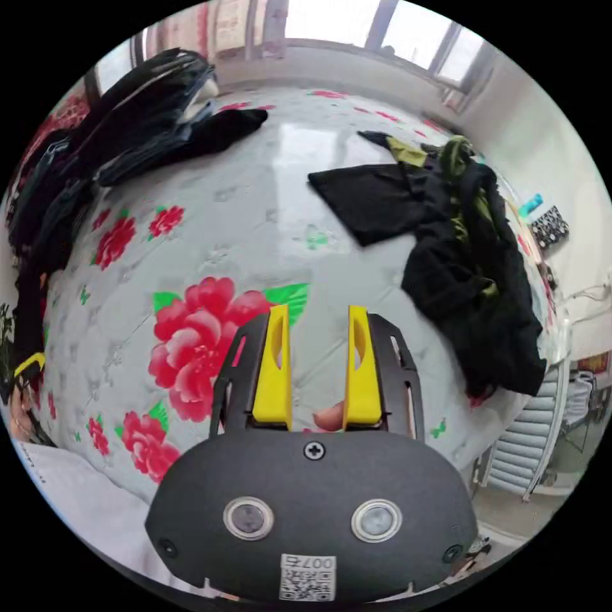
(1) Would you say point x=431, y=289 or point x=269, y=205 is farther from the camera?
Solution: Point x=269, y=205
(2) Tell me if point x=196, y=251 is beyond 40 cm from the camera. True or false?
Solution: False
(3) Can you measure point x=269, y=205 to point x=454, y=286 (centimetres)?
Solution: 37.0 cm
(4) Depth reading at point x=149, y=366 (centimetres)?
Solution: 21.8 cm
(5) Depth estimate for point x=401, y=316, please. (Unit: centimetres)
Solution: 27.8 cm
